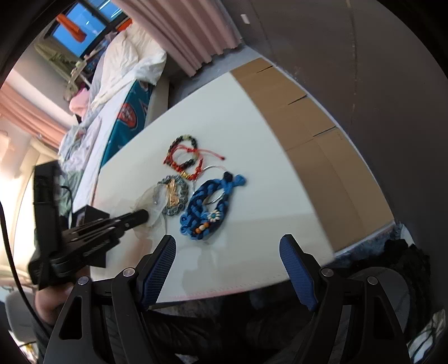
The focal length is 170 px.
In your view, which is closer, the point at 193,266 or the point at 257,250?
the point at 257,250

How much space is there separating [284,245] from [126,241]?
257 millimetres

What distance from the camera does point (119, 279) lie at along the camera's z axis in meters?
0.06

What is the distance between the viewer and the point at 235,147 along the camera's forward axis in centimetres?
21.2

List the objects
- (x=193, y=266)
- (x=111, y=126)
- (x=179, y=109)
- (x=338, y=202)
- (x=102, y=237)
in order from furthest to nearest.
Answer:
(x=111, y=126) → (x=338, y=202) → (x=179, y=109) → (x=193, y=266) → (x=102, y=237)

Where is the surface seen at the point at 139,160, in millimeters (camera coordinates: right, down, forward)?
(-177, -66, 317)

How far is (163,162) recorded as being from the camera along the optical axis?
0.27 metres

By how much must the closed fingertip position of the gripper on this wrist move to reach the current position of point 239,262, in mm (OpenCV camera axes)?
(11, 30, 27)

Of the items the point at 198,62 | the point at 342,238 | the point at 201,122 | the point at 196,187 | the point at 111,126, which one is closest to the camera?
the point at 196,187

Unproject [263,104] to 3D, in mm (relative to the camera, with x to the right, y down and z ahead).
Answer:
(201, -480, 841)

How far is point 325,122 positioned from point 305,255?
2.527ft

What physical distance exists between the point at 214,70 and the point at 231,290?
1.65 meters

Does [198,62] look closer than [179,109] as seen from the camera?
No

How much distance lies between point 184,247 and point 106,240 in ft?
0.30

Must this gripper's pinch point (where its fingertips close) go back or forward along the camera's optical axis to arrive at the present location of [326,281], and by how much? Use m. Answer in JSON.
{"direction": "back", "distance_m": 0.065}

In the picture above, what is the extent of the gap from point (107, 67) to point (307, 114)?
5.809ft

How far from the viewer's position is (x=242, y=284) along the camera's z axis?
0.14m

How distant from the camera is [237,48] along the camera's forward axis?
1.30 m

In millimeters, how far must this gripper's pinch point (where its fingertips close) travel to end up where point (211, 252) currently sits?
55

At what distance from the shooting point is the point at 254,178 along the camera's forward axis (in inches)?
7.19

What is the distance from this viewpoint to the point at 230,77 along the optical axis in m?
0.29

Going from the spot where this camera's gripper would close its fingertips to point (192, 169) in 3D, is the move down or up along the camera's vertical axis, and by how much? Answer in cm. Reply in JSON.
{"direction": "up", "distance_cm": 6.9}

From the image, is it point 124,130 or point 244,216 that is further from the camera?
point 124,130

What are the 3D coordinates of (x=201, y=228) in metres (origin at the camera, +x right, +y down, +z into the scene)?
(-0.025, 0.036, 0.170)

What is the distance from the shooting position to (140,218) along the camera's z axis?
0.689 feet

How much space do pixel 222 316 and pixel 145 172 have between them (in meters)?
0.53

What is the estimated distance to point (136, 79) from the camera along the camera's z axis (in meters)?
0.82
